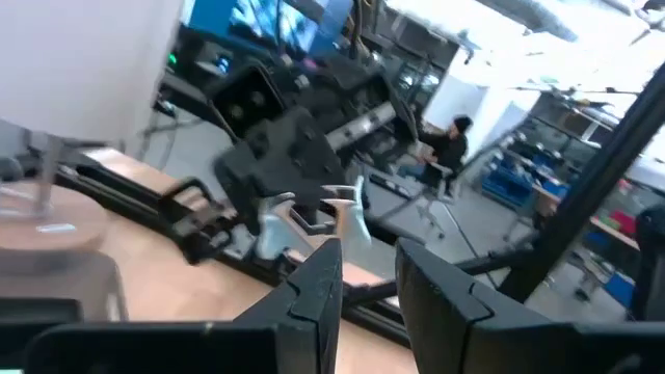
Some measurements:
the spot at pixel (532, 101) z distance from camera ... 451.8 centimeters.
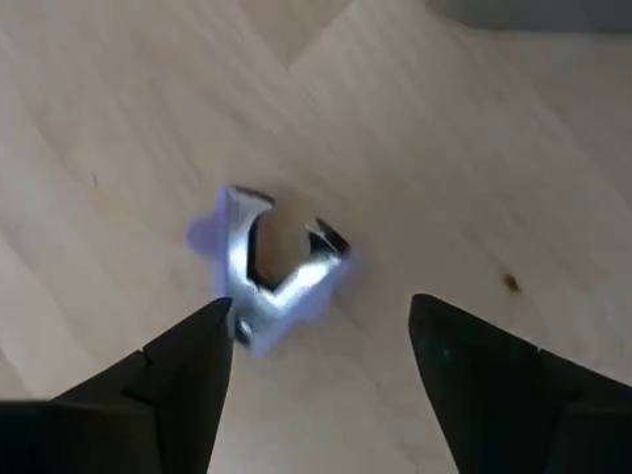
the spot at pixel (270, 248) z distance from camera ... 14.6 centimeters.
